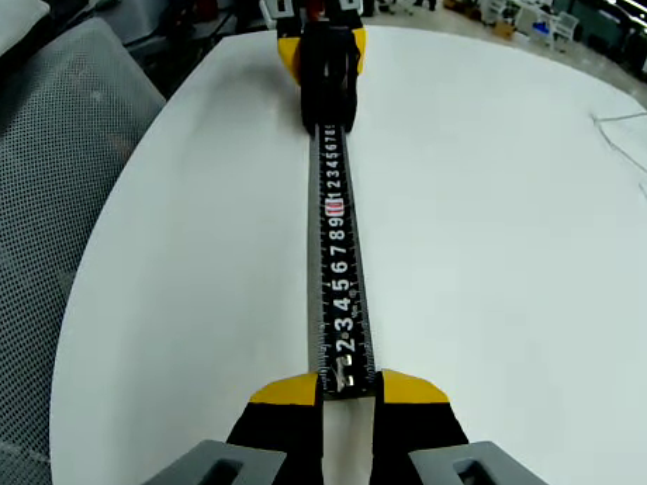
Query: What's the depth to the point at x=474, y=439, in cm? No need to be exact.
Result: Looking through the camera, the point at x=474, y=439 is about 11 cm away.
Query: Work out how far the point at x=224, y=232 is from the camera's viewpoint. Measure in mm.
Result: The camera is separated from the point at x=224, y=232 by 178 mm.
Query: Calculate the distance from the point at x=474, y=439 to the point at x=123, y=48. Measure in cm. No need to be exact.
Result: Taking depth into account, the point at x=474, y=439 and the point at x=123, y=48 are 48 cm apart.
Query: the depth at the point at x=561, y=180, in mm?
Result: The distance between the lens and the point at x=561, y=180 is 205 mm.
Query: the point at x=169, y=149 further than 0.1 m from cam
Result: Yes
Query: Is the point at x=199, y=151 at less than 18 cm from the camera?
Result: No
